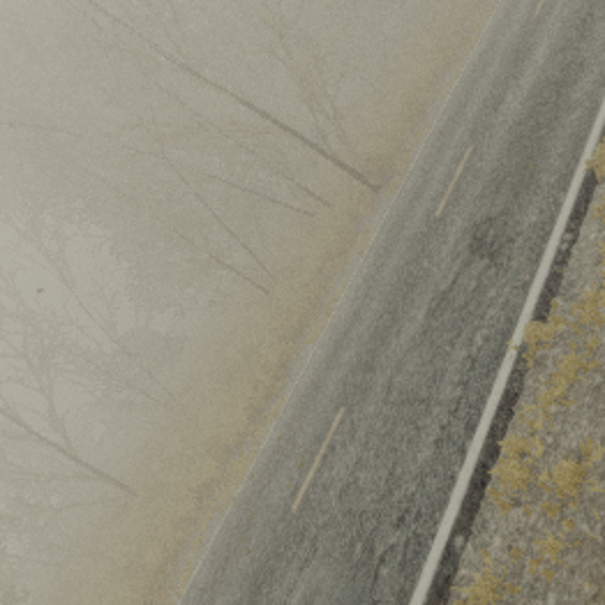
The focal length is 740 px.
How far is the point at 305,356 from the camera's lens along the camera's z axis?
50.0ft

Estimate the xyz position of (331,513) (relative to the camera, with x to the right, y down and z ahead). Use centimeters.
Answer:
(39, 237, 865)

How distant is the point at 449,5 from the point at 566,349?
22.0 m

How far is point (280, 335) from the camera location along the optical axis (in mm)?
18140

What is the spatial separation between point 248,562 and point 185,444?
32.6 ft

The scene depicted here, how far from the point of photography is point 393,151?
62.0 feet

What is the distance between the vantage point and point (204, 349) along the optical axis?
28.7 m

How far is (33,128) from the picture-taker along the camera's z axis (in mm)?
21146

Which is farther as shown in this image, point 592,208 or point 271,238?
point 271,238

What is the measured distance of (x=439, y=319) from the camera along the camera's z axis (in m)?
9.06

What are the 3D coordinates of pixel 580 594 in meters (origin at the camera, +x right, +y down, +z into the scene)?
(1.86, 1.91, 4.83)

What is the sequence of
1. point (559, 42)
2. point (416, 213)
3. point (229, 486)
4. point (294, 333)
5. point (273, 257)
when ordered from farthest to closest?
point (273, 257), point (294, 333), point (229, 486), point (416, 213), point (559, 42)

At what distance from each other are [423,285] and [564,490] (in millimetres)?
5102

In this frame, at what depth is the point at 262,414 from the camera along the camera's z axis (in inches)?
604

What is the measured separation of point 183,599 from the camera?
40.8 ft

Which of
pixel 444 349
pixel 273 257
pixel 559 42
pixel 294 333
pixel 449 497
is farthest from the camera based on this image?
pixel 273 257

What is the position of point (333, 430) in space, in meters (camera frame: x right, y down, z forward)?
(0.49, 1.69, 10.16)

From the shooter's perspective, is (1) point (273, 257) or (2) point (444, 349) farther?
(1) point (273, 257)

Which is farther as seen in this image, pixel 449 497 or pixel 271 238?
pixel 271 238

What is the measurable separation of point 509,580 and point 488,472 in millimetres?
991

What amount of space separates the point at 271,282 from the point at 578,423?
60.1 feet

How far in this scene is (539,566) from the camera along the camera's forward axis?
17.5 feet

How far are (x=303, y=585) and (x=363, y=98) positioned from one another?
25.0m
